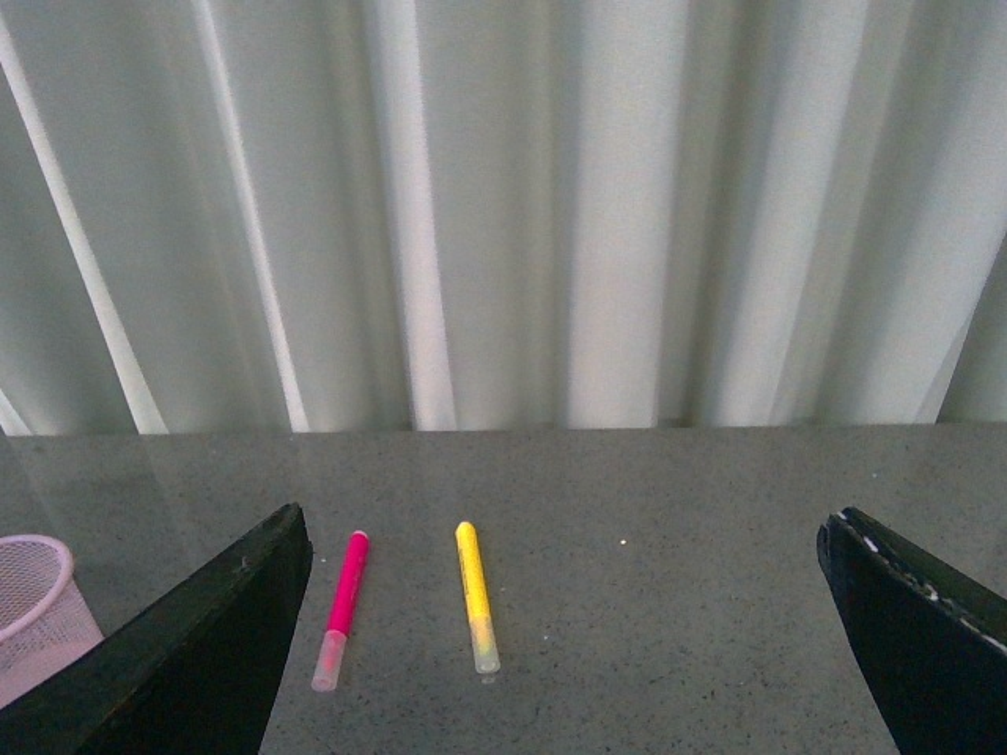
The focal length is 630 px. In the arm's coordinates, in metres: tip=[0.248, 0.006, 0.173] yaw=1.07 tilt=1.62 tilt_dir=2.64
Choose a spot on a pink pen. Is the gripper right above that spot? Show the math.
Pink pen: at (340, 620)
Going straight down, the gripper lands: below the picture
Offset right in the picture ≈ -0.130 m
Offset up in the picture ≈ 0.232 m
Picture right, in the arm's axes = (cos(yaw), sin(yaw)) = (cos(1.07), sin(1.07)) = (0.480, 0.877)
Picture up, in the arm's axes = (-sin(yaw), cos(yaw)) = (-0.877, 0.480)
Move = offset right × picture right + offset up × picture up = -0.130 × (0.480, 0.877) + 0.232 × (-0.877, 0.480) = (-0.266, -0.003) m
Goal = tip + move = (0.248, 0.006) + (-0.266, -0.003) = (-0.018, 0.003) m
Distance to move = √((-0.266)² + (-0.003)²) = 0.266 m
Lined up (within 0.02 m)? 0.266 ≥ 0.02, so no
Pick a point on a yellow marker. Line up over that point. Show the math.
Yellow marker: at (477, 601)
Going straight down, the gripper lands: below the picture
Offset right in the picture ≈ -0.036 m
Offset up in the picture ≈ 0.248 m
Picture right, in the arm's axes = (cos(yaw), sin(yaw)) = (cos(1.07), sin(1.07)) = (0.480, 0.877)
Picture up, in the arm's axes = (-sin(yaw), cos(yaw)) = (-0.877, 0.480)
Move = offset right × picture right + offset up × picture up = -0.036 × (0.480, 0.877) + 0.248 × (-0.877, 0.480) = (-0.235, 0.087) m
Goal = tip + move = (0.248, 0.006) + (-0.235, 0.087) = (0.013, 0.093) m
Distance to move = √((-0.235)² + 0.087²) = 0.251 m
Lined up before the move (within 0.02 m)? 0.251 ≥ 0.02, so no
